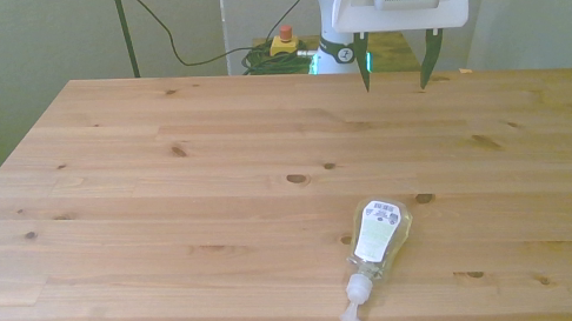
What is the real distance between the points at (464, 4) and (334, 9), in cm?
18.5
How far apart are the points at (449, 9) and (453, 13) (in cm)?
0.9
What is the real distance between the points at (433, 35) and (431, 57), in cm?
3.3
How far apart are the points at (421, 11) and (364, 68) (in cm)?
12.0
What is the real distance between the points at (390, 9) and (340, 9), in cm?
7.2
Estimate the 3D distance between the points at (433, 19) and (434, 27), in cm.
1.7
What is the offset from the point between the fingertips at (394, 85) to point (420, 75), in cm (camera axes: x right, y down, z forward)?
4.0, -1.5, -0.7
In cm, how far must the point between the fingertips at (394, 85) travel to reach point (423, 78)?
4.5
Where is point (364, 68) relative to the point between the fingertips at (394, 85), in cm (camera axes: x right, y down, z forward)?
-5.3, -2.5, -2.0
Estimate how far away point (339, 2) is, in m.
0.673
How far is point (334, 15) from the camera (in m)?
0.684
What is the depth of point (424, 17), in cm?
67.9
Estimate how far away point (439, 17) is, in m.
0.678
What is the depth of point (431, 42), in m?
0.702
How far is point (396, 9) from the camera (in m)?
0.678
